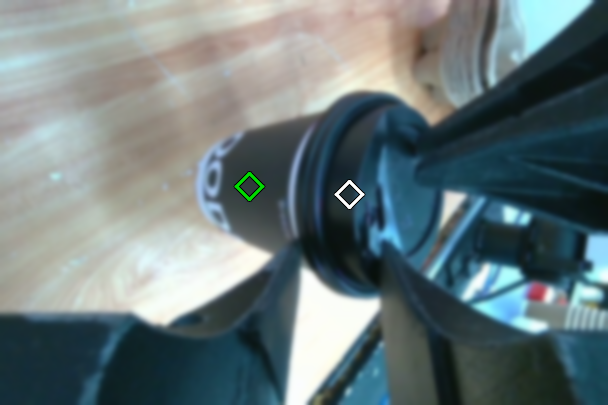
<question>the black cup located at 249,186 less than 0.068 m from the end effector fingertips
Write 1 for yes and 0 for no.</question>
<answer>1</answer>
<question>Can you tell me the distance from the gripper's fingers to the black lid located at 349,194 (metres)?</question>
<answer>approximately 0.032 m</answer>
